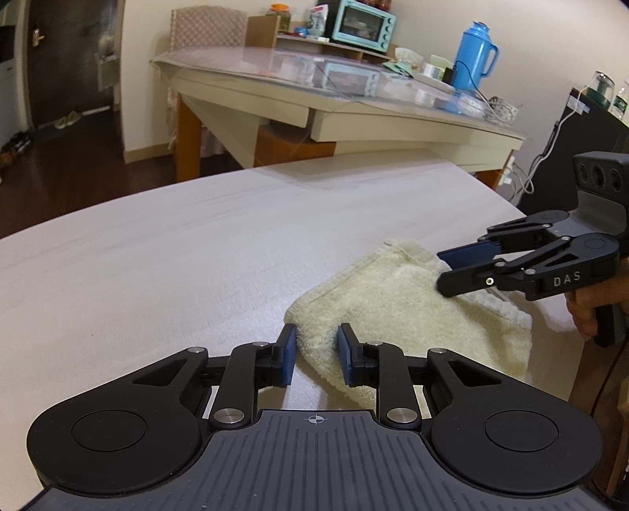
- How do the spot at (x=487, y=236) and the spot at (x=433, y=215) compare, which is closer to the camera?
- The spot at (x=487, y=236).
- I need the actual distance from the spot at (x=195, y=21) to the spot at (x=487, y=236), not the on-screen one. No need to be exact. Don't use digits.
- One hundred sixty-three centimetres.
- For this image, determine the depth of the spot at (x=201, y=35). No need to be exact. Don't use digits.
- One hundred eleven centimetres.
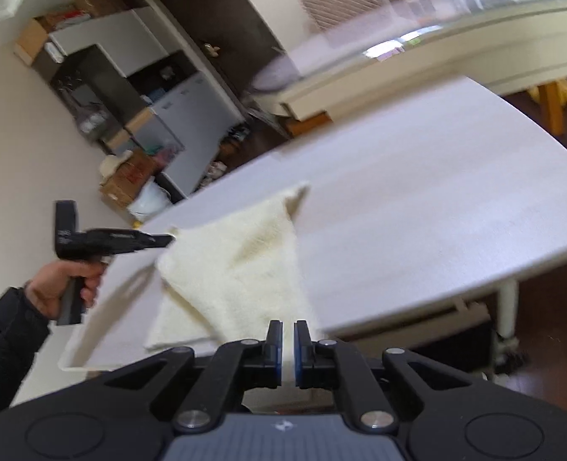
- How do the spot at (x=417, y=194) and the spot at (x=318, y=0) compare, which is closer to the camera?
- The spot at (x=417, y=194).
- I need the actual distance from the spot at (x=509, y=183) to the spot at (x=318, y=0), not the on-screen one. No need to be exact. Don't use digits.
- One hundred seventy-two centimetres.
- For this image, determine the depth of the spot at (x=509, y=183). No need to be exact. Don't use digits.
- Twenty-two centimetres.
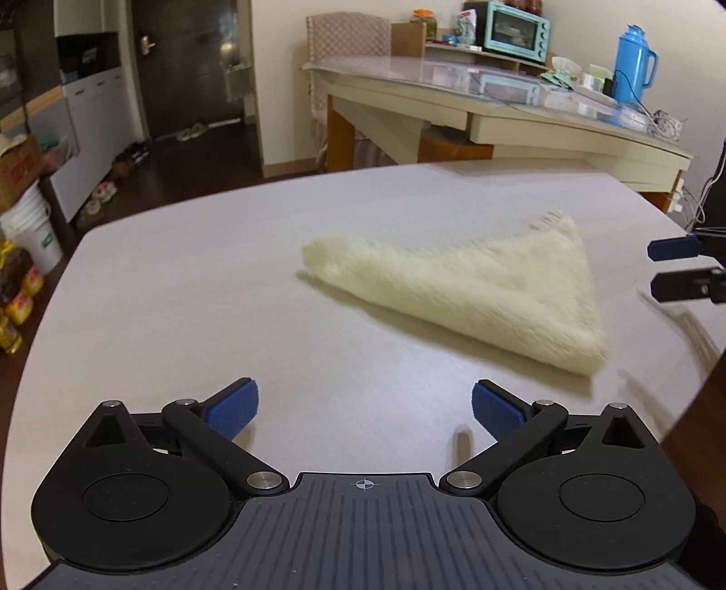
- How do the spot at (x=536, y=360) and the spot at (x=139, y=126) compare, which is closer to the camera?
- The spot at (x=536, y=360).
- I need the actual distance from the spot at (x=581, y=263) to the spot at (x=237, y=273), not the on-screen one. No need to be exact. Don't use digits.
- Twenty-seven centimetres.
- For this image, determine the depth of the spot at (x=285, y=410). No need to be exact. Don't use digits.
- Seventeen centimetres.
